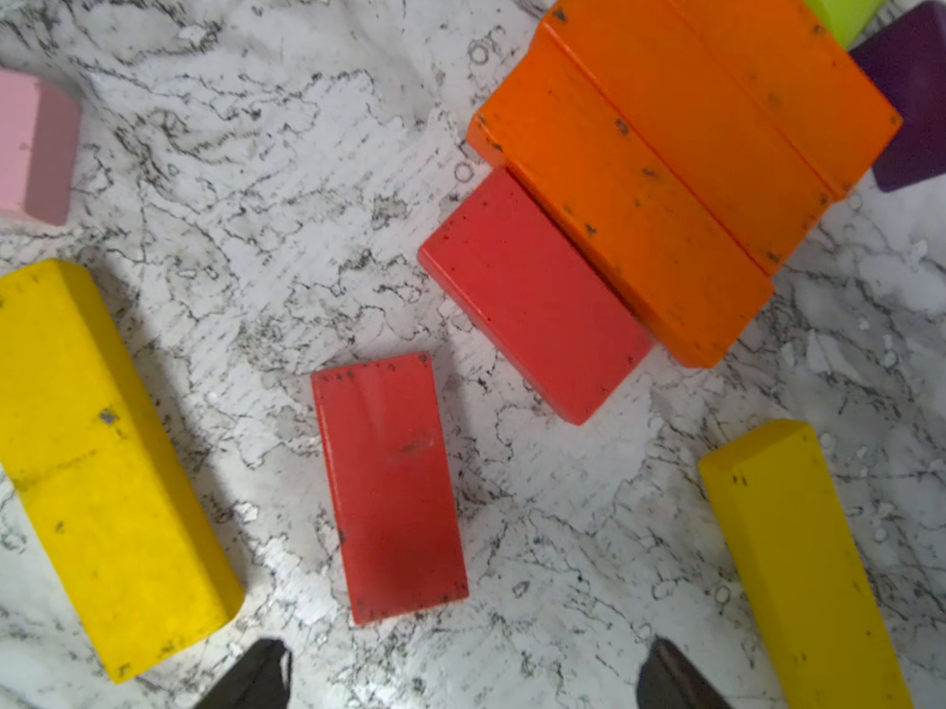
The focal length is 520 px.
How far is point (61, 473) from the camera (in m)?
0.119
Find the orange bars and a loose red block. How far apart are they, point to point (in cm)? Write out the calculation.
Orange bars: pixel (682, 148), depth ≈ 13.9 cm
Loose red block: pixel (390, 489), depth ≈ 13.1 cm
Offset across the image ≈ 11.3 cm
Depth offset = 13.9 − 13.1 = 0.8 cm
Distance = √(offset across the image² + depth offset²) = √(11.3² + 0.8²) = 11.3 cm
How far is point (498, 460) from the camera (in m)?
0.149
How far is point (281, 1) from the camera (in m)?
0.138
